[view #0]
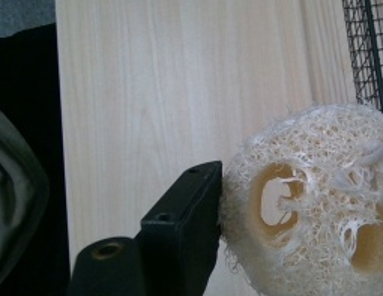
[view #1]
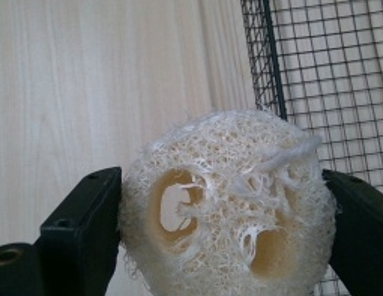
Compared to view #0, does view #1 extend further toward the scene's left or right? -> Right.
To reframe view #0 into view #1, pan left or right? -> Right.
